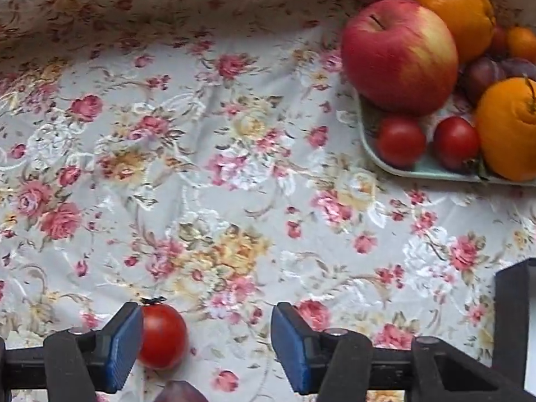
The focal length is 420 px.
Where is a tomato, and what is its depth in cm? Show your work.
Pixel: (165, 333)
Opposite edges: (161, 368), (167, 304)
Apparent size = √((167 − 161)² + (368 − 304)²) = 64 px
Real size ≈ 3.5 cm
Distance = focal length × real size ÷ apparent size = 420 × 3.5 ÷ 64 = 23.0 cm
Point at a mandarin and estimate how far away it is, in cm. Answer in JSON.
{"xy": [464, 9], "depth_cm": 22.2}
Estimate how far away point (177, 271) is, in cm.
24.5
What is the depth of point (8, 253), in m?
0.259
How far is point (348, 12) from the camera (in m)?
0.295
